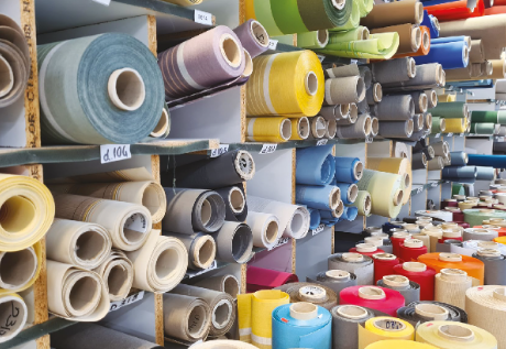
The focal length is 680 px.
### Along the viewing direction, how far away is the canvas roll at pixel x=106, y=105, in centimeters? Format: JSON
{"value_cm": 159.2}

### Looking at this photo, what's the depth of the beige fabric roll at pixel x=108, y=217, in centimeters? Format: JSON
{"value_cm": 169.8}

